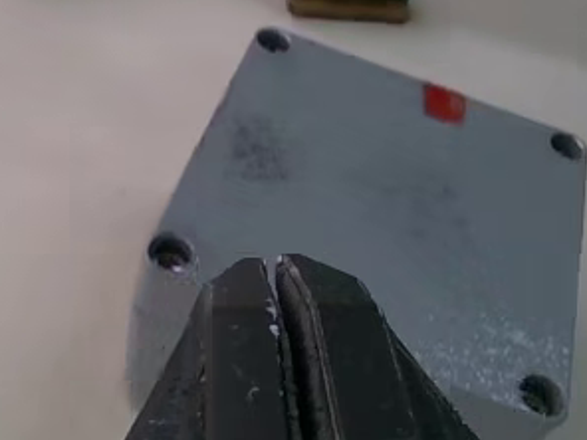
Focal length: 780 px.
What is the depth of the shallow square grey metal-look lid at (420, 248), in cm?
14.7
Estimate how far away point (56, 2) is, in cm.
23.3
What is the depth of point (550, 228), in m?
0.151
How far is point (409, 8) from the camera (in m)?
0.252
